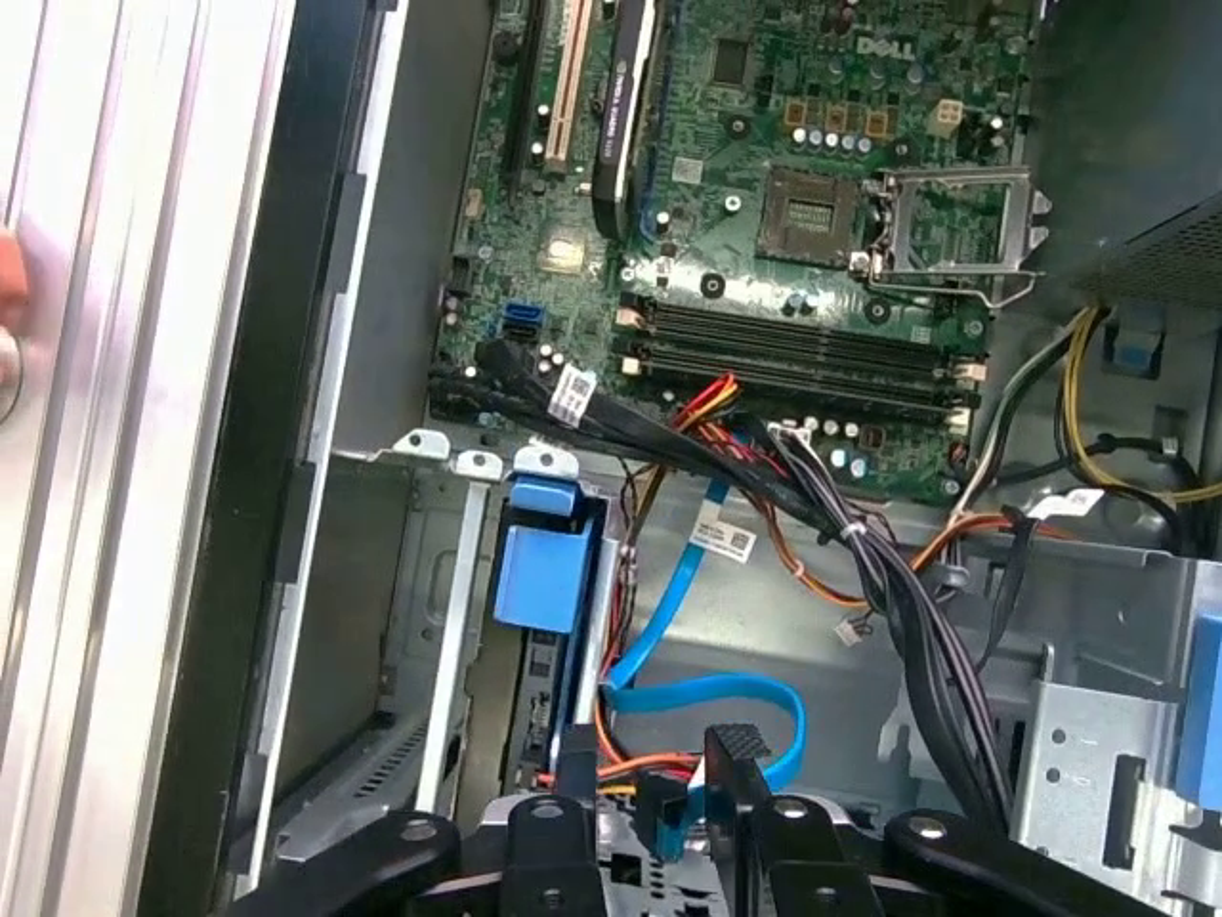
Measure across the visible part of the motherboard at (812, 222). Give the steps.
True size ≈ 24.7 cm
Edges: (470, 160), (1021, 261)
Size in pixels = √((1021 - 470)² + (261 - 160)²) = 560 px
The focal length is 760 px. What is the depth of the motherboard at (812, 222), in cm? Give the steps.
Distance = focal length · true size / size in pixels = 760 · 24.7 / 560 = 33.5 cm
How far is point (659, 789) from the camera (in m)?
0.159
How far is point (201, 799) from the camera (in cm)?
18.9
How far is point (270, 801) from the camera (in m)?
0.196
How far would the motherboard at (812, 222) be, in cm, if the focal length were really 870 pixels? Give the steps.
Distance = focal length · true size / size in pixels = 870 · 24.7 / 560 = 38.4 cm
